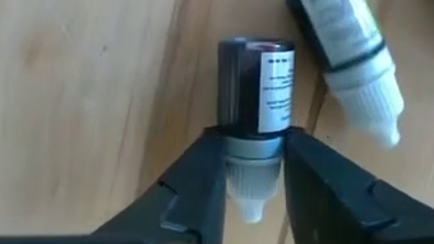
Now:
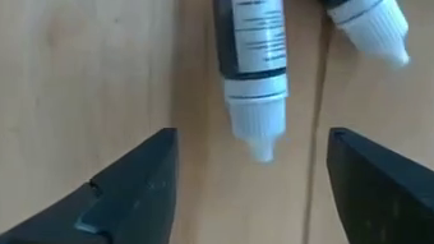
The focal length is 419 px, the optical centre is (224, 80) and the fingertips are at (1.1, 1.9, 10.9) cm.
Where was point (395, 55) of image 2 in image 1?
[386, 133]
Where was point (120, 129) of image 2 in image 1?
[87, 171]
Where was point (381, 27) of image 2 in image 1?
[375, 103]
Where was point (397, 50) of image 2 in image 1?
[389, 128]
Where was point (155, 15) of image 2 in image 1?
[144, 52]
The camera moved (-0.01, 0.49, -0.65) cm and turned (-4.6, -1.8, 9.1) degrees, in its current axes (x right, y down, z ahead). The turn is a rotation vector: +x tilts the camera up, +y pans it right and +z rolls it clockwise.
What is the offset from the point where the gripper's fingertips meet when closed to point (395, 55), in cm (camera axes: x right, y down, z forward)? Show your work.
In image 1: (386, 133)
Lens distortion: small
With the camera's turn undone = (386, 133) rotated by (4.6, 1.8, -9.1) degrees = (404, 72)
Parallax in y = 72 - 55 = 17 px
Pixels from centre = 72 - 80 = -8 px
Depth = (focal length · move down - pixels from centre · move ahead) / parallax = (419 · 0.49 - (-8) · (-0.65)) / 17 = (205.31 - 5.2) / 17 = 200.11 / 17 = 11.8 cm
Right of the camera = (x - centre x) · depth / focal length = (395 - 224) · 11.8 / 419 = 4.8 cm
Down from the camera = (y - centre y) · depth / focal length = (55 - 80) · 11.8 / 419 = -0.7 cm
From the fingertips = (right, down, depth) - fingertips = (4.8, -0.7, 11.8) - (1.1, 1.9, 10.9) = (3.7, -2.6, 0.9) cm
Between the fingers? no
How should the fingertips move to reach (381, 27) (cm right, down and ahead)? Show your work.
In image 1: (375, 103)
Lens distortion: small
With the camera's turn undone = (375, 103) rotated by (4.6, 1.8, -9.1) degrees = (389, 44)
Parallax in y = 44 - 27 = 17 px
Pixels from centre = 44 - 80 = -36 px
Depth = (focal length · move down - pixels from centre · move ahead) / parallax = (419 · 0.49 - (-36) · (-0.65)) / 17 = (205.31 - 23.4) / 17 = 181.91 / 17 = 10.7 cm
Right of the camera = (x - centre x) · depth / focal length = (381 - 224) · 10.7 / 419 = 4.0 cm
Down from the camera = (y - centre y) · depth / focal length = (27 - 80) · 10.7 / 419 = -1.4 cm
From the fingertips = (right, down, depth) - fingertips = (4.0, -1.4, 10.7) - (1.1, 1.9, 10.9) = (2.9, -3.3, -0.2) cm
Between the fingers? no
